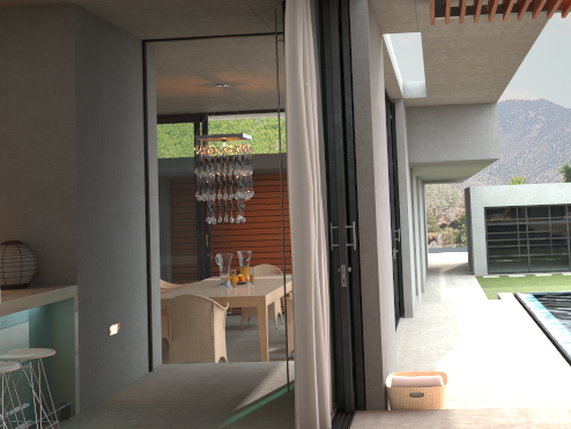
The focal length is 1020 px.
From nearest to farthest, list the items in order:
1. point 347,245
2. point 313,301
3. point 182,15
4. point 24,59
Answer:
point 313,301 → point 347,245 → point 24,59 → point 182,15

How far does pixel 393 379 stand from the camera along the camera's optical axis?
23.7 ft

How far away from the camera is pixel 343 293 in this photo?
7.04 metres

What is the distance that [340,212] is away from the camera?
704cm

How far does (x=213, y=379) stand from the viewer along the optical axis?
341 inches

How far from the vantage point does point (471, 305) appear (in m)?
16.6

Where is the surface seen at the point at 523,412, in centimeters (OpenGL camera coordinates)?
(158, -130, -691)

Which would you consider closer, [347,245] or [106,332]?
[347,245]

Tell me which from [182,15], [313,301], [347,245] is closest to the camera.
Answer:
[313,301]

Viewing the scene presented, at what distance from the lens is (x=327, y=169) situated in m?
7.44

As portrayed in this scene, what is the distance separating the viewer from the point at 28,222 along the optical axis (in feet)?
24.8

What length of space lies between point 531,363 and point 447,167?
31.7 feet

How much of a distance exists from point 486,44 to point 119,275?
14.4 ft

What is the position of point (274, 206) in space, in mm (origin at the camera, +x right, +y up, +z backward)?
(-211, 168, -20186)

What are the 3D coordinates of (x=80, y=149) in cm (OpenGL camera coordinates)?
(-151, 48, -758)

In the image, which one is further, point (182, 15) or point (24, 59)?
point (182, 15)

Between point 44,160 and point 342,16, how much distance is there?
2405 mm

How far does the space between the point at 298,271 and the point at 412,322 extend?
8.56 m

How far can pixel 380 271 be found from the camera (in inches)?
294

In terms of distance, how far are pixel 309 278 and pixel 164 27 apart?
3.13 meters

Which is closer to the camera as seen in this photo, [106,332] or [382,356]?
[382,356]

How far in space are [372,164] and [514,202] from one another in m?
25.6

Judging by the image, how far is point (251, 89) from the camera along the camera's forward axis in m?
13.5
